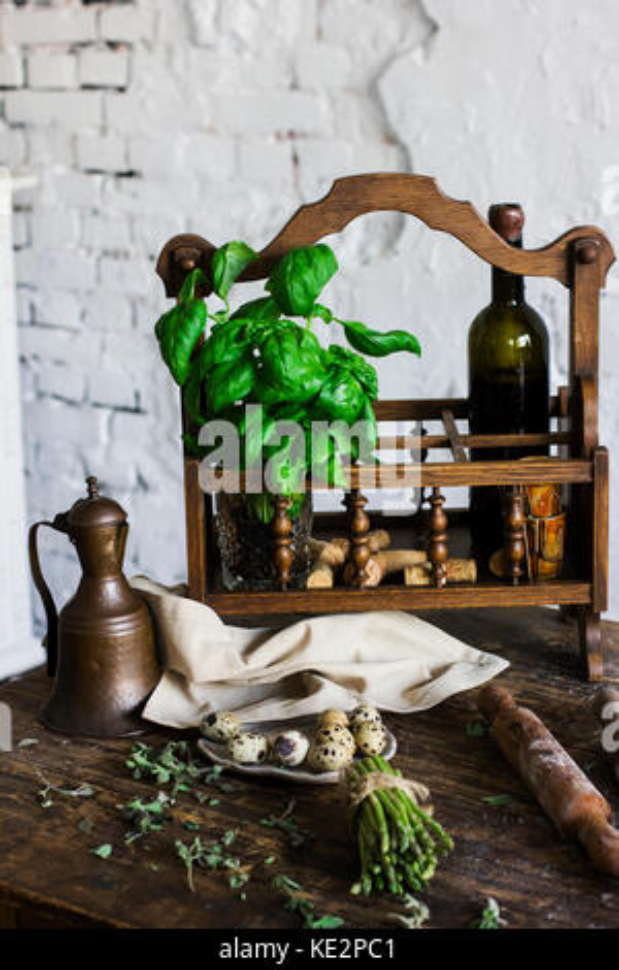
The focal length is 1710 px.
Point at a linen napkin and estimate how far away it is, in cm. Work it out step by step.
Position in the image: (300, 663)
Opposite edges: (164, 659), (502, 667)
Size in the image = √((502 − 164)² + (667 − 659)²) = 338 px
Real size ≈ 27.2 cm
Distance from the camera = focal length × real size / size in the image = 1710 × 27.2 / 338 = 137.6 cm
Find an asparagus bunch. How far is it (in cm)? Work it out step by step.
Position in the image: (395, 836)
Opposite edges: (370, 758), (409, 890)
Size in the image = √((409 − 370)² + (890 − 758)²) = 138 px
Real size ≈ 9.0 cm
Distance from the camera = focal length × real size / size in the image = 1710 × 9.0 / 138 = 111.5 cm
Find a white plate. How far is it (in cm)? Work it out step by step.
Position in the image: (273, 768)
Opposite edges: (199, 748), (393, 754)
Size in the image = √((393 − 199)² + (754 − 748)²) = 194 px
Real size ≈ 14.5 cm
Distance from the camera = focal length × real size / size in the image = 1710 × 14.5 / 194 = 127.8 cm
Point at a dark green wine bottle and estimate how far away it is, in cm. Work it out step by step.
Position in the image: (506, 376)
Opposite edges: (494, 550), (514, 203)
Size in the image = √((514 − 494)² + (550 − 203)²) = 348 px
Real size ≈ 30.2 cm
Distance from the camera = focal length × real size / size in the image = 1710 × 30.2 / 348 = 148.4 cm
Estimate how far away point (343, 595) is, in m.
1.390
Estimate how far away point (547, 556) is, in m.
1.414
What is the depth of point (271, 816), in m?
1.203
